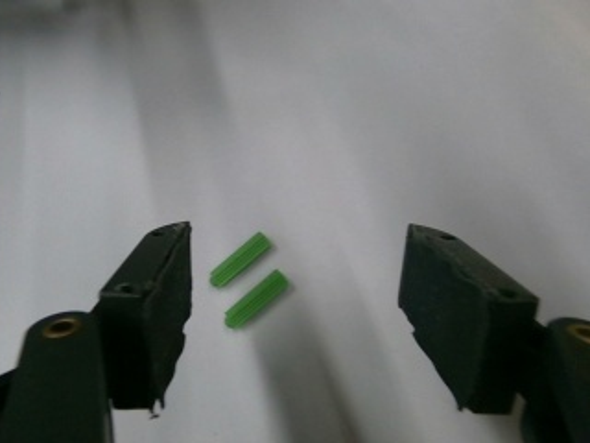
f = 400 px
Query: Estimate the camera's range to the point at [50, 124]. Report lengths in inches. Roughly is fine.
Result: 7 inches.
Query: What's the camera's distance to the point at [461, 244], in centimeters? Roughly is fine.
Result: 9 centimeters.
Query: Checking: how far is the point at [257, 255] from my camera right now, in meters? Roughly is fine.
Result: 0.14 meters.
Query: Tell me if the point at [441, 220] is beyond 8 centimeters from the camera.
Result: Yes.
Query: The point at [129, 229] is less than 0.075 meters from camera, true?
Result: No.
